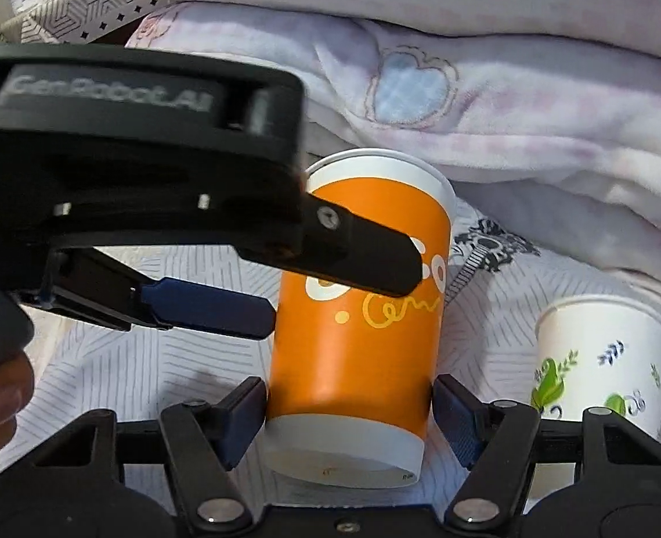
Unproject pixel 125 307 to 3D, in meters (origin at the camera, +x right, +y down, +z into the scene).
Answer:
(-0.078, 0.014, 0.152)

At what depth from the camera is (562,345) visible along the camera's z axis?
5.85 inches

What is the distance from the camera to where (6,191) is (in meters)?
0.061

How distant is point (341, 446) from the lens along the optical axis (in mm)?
117

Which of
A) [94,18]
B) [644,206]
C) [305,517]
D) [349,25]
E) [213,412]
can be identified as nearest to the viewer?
[305,517]

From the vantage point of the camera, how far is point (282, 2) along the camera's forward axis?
295 mm

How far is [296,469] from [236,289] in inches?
5.60

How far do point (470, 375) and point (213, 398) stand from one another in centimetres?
12.9

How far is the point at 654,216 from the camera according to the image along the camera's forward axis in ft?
0.662

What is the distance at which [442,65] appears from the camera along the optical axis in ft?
0.862

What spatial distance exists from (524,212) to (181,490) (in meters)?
0.270

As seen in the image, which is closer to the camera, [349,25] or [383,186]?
[383,186]

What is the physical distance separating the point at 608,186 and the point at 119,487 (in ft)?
0.874

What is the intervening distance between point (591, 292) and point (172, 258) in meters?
0.267

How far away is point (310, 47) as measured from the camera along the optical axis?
0.306 m

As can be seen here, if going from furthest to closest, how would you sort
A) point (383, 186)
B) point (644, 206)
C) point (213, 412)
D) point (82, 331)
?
point (82, 331)
point (644, 206)
point (383, 186)
point (213, 412)

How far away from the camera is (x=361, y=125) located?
0.989ft

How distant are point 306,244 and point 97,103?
0.184 feet

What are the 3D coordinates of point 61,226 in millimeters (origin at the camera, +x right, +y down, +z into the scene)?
(-56, -9, 77)

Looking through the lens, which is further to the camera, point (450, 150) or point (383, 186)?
point (450, 150)

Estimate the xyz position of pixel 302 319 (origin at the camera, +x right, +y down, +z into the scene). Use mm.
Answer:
(-9, 16, 136)

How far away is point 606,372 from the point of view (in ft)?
0.426
